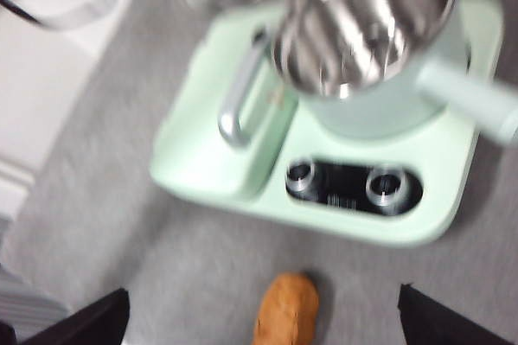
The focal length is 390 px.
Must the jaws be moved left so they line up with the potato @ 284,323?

No

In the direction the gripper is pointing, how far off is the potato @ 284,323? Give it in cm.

Roughly 19.1 cm

